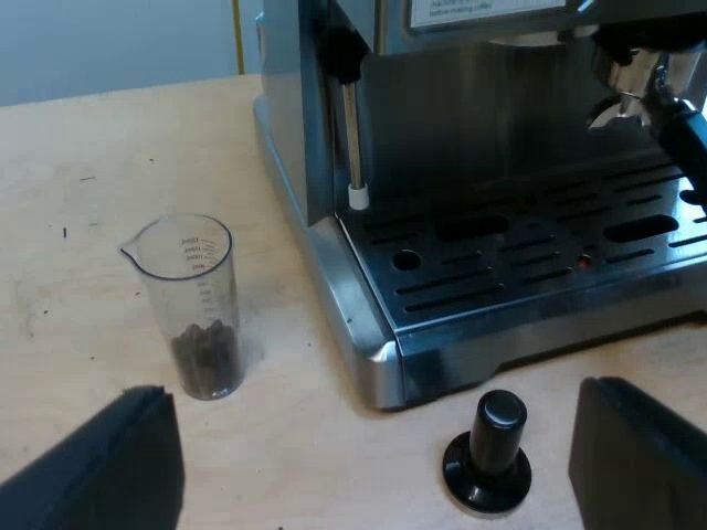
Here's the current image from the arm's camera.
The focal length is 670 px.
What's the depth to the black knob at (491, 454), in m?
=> About 0.347 meters.
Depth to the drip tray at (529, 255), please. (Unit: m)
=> About 0.437 meters.
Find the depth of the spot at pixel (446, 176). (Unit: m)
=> About 0.473 meters.
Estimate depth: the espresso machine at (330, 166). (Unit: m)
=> About 0.433 meters.
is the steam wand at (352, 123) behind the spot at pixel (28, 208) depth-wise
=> Nope.
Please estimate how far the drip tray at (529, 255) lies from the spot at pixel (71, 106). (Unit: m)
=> About 0.469 meters.
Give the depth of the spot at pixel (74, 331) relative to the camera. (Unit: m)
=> About 0.456 meters.
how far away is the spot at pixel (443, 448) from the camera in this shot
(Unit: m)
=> About 0.399 meters.
